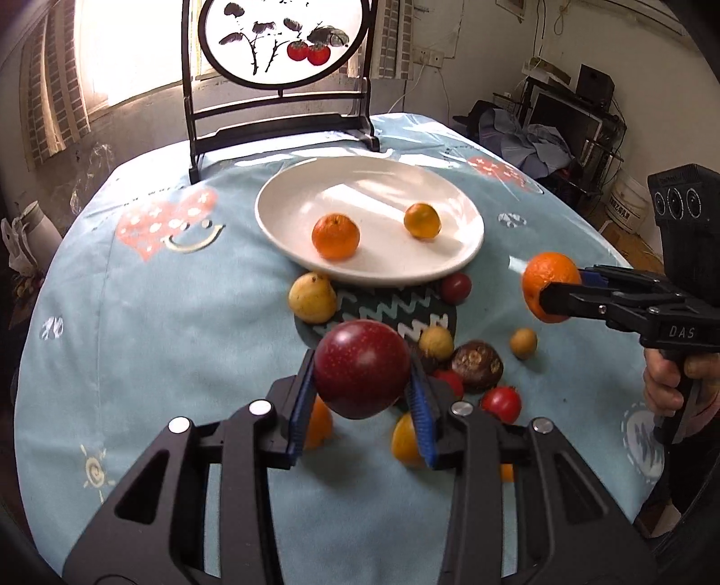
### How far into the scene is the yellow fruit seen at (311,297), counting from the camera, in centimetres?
20.5

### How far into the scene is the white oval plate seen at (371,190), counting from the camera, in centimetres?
36.5

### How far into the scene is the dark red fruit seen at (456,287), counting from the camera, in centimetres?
23.6

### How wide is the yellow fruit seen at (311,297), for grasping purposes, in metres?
0.037

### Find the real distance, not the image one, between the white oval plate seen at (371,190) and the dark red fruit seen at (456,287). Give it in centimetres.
19.7

